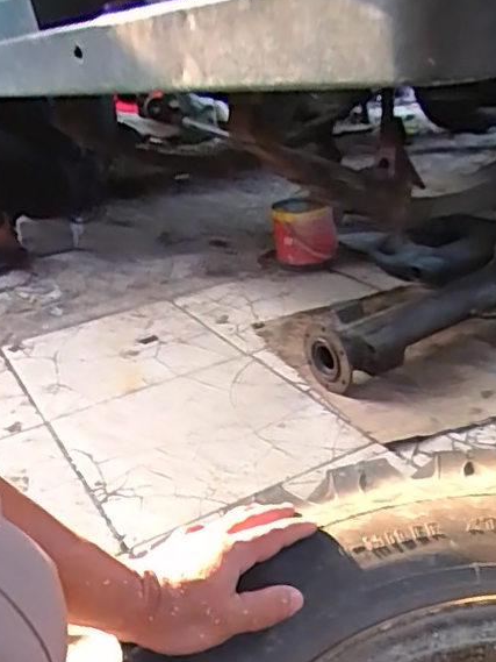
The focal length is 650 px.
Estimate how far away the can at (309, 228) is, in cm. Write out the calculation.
Edges: (304, 197), (304, 268)
Physical size ≈ 18.5 cm
Size in the image = 268 − 197 = 71 px
Distance = focal length × physical size ÷ size in the image = 650 × 18.5 ÷ 71 = 169.4 cm
